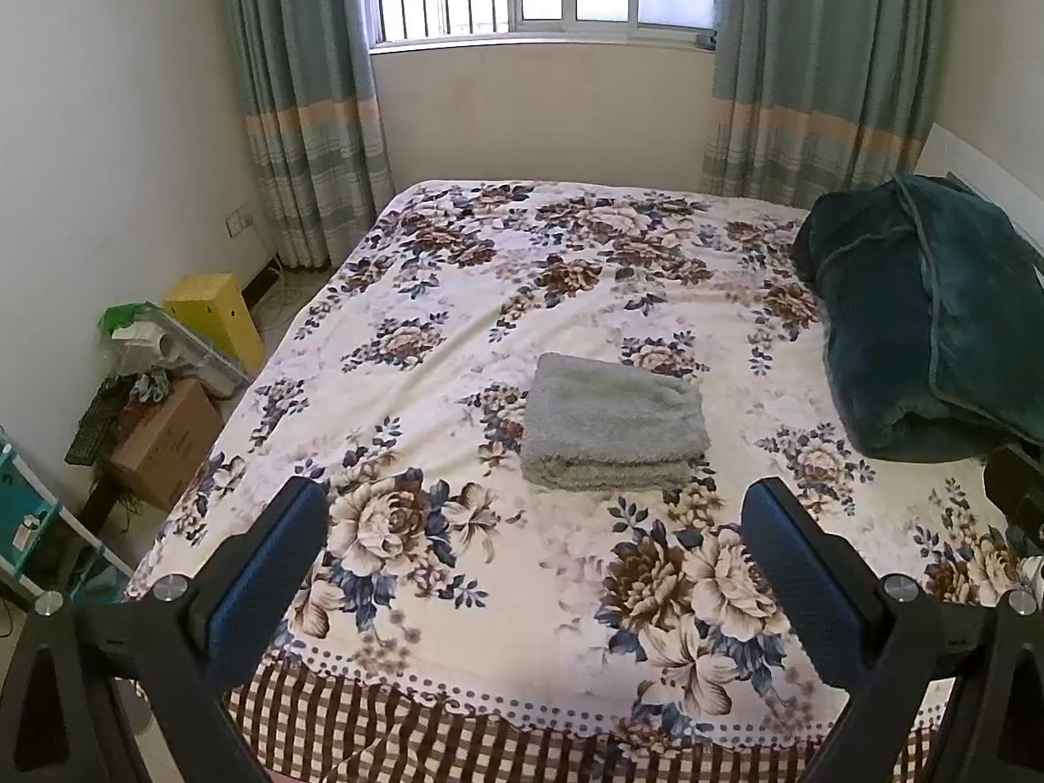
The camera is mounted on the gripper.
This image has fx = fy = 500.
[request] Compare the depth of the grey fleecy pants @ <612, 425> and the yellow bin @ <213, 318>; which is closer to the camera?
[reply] grey fleecy pants
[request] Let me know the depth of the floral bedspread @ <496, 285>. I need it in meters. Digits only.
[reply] 1.236
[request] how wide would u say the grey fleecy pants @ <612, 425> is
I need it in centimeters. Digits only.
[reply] 31.1
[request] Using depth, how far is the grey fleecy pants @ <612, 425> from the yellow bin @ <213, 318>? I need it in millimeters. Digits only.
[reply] 1453
